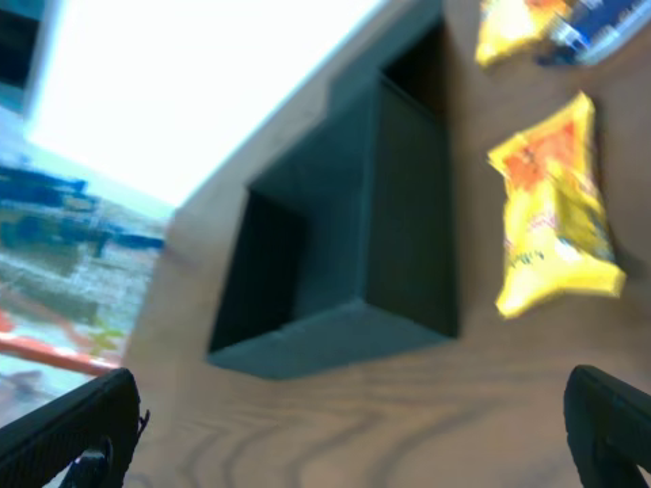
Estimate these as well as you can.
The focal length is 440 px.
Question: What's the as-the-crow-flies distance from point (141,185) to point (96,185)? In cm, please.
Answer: 9.7

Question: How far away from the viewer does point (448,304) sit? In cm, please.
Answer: 27.2

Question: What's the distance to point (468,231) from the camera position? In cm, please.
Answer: 29.2

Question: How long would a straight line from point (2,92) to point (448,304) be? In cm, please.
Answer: 104.7

